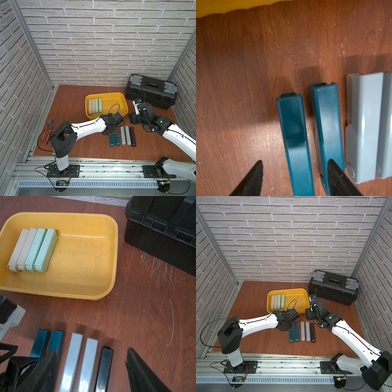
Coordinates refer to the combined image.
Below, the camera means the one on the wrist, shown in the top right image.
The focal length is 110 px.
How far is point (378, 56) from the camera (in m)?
0.15
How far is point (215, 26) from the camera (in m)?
0.12
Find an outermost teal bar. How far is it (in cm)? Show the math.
Pixel: (292, 135)
Endpoints: (284, 146), (308, 143)
Size in the image = √((308 - 284)² + (146 - 143)²) = 24 px
Physical size ≈ 2.6 cm
Depth = focal length × physical size / size in the image = 110 × 2.6 / 24 = 11.9 cm
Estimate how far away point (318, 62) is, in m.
0.14
